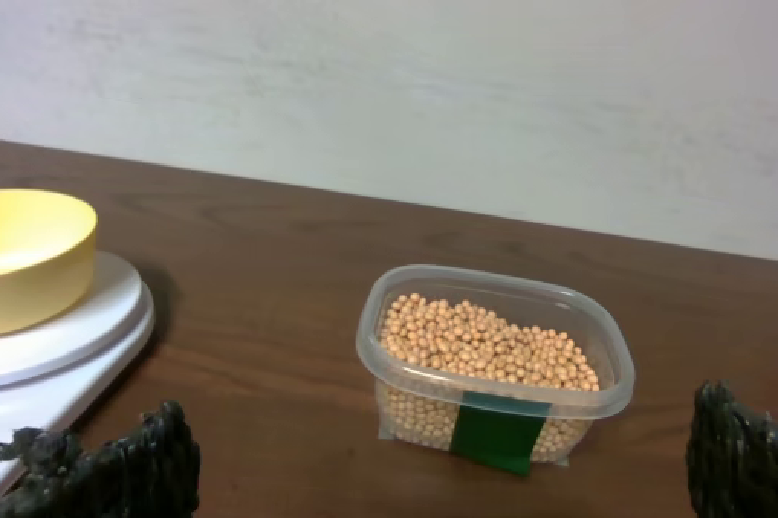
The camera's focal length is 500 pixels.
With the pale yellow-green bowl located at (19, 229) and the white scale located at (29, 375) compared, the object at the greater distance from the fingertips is the pale yellow-green bowl.
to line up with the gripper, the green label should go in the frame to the left.
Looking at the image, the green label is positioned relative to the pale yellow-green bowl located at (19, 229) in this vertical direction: down.
